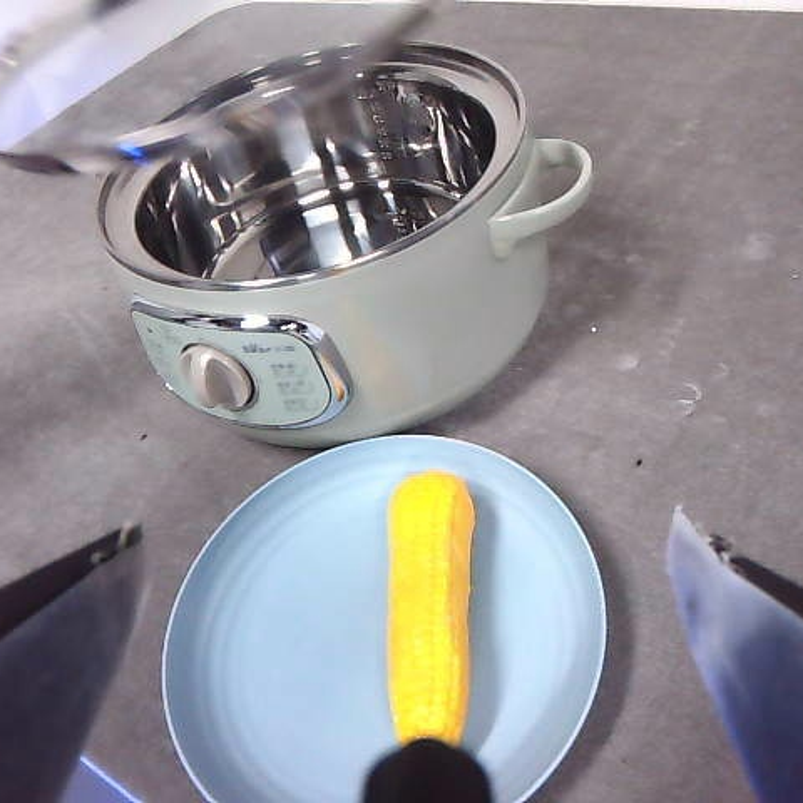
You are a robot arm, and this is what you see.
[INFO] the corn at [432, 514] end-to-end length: 12 cm.
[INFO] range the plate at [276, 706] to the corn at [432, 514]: 11 cm.
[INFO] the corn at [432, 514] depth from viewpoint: 35 cm.
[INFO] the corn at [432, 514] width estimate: 3 cm.
